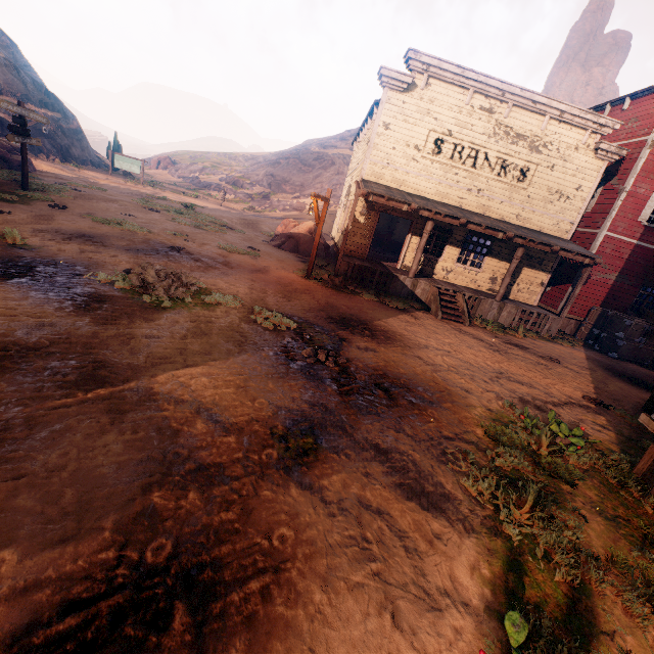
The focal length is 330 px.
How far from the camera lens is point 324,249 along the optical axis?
19219mm

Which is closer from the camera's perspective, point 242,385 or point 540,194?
point 242,385

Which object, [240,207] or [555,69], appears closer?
[240,207]

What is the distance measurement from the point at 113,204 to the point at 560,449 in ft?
65.9

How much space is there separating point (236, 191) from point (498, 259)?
38956 millimetres

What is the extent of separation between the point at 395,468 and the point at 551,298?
1728cm

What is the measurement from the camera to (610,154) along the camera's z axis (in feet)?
45.0

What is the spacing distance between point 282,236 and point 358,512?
16.9 m

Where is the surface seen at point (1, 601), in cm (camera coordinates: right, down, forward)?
(-203, 171, 204)

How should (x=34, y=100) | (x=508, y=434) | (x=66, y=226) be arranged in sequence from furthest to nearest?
(x=34, y=100) > (x=66, y=226) > (x=508, y=434)

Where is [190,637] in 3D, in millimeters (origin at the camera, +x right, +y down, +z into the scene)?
(-887, 2017, 2127)

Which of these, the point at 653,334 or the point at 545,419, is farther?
the point at 653,334

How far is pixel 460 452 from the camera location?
4.82m

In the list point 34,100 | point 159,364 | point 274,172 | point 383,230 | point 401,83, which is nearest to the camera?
point 159,364

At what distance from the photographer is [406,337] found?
9250mm

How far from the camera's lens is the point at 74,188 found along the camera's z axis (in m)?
17.6

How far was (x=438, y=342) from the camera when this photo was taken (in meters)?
9.60

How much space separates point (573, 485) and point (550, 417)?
3.98 feet

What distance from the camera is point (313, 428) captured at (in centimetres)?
443

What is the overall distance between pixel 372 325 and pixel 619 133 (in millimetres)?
16601

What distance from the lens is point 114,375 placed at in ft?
14.3

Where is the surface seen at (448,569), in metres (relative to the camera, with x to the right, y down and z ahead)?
(1.12, 2.25, 3.04)

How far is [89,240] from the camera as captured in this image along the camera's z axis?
9641 millimetres
